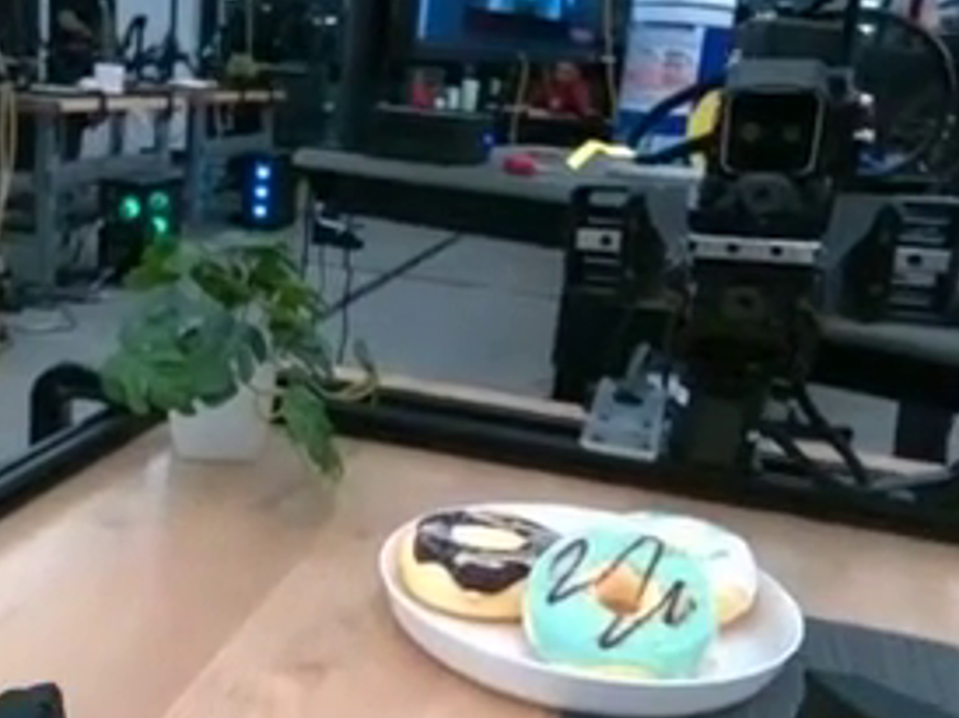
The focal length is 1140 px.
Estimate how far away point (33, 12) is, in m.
4.39
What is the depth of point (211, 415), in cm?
68.5
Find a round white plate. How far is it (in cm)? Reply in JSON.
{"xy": [484, 649], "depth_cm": 47.1}
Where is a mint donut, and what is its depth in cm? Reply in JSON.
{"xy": [624, 621], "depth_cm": 47.9}
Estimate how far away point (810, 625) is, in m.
0.57
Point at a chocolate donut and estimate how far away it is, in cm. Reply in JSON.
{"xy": [467, 548], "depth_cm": 54.0}
